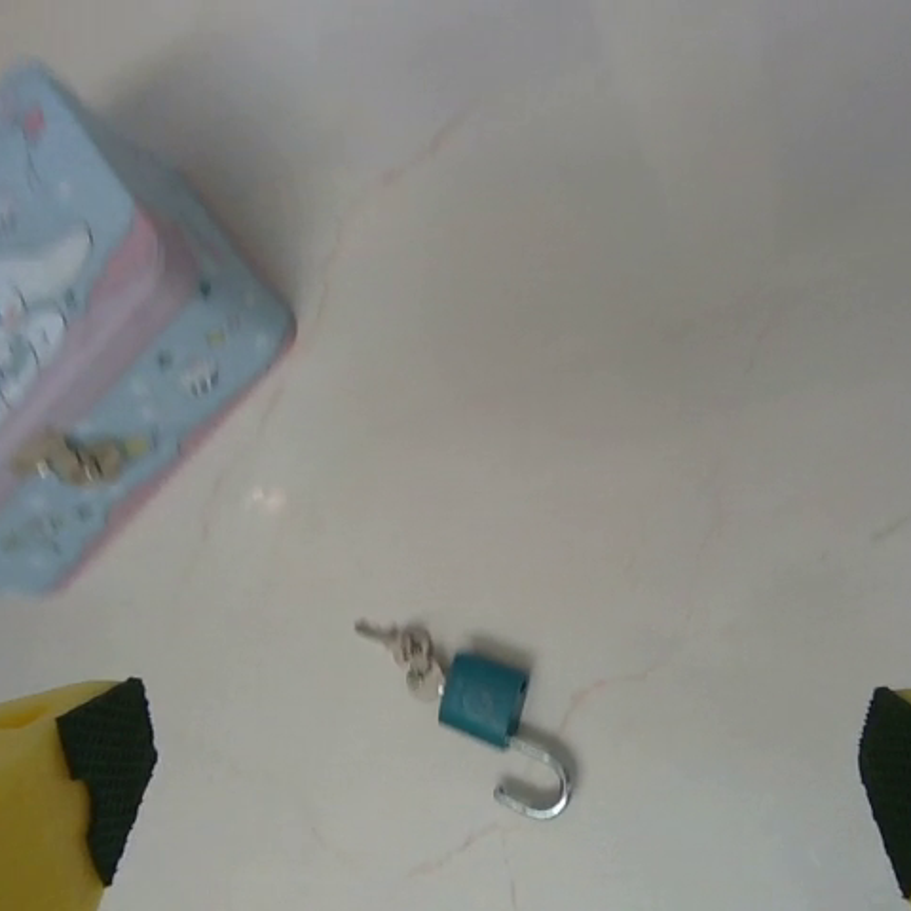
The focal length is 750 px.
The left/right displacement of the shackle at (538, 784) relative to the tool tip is 1.1 cm to the right.
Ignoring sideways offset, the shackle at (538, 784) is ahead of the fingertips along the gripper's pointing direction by 9.4 cm.
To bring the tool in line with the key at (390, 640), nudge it left.
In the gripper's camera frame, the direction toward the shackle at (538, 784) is down.
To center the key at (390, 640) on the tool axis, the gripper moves 4.0 cm to the left and 10.4 cm down.
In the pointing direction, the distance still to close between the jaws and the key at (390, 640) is 13.6 cm.
